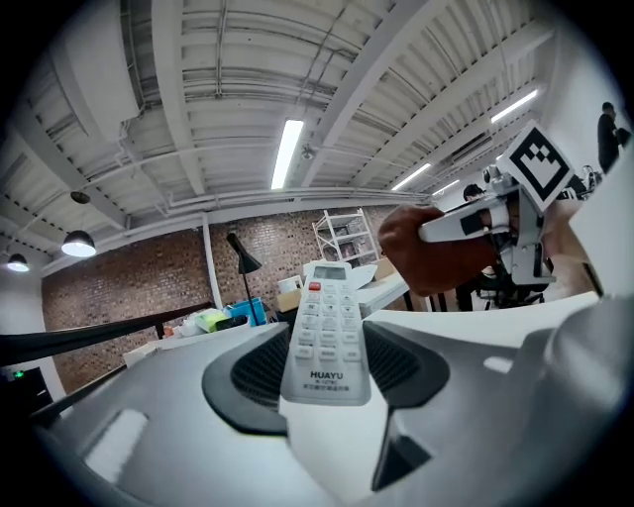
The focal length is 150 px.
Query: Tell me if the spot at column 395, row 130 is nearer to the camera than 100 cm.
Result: nope
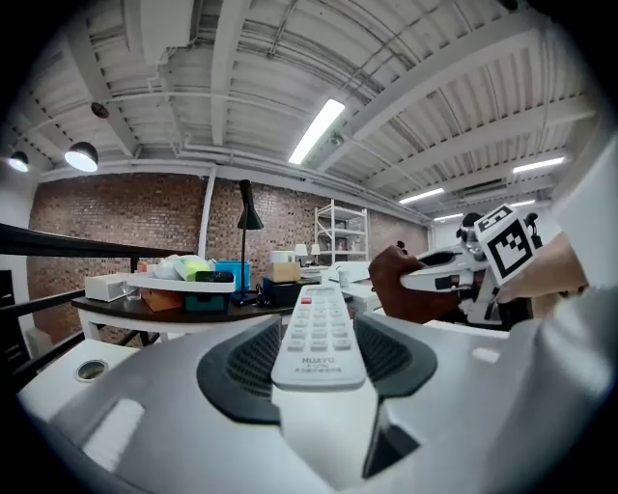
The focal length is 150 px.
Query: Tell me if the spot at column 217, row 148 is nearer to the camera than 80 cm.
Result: nope
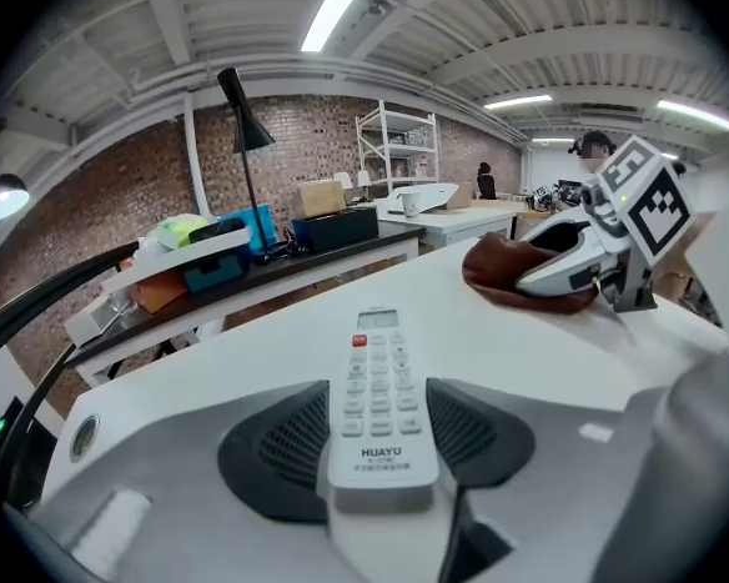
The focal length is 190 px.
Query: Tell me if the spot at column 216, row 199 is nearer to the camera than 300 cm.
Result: yep
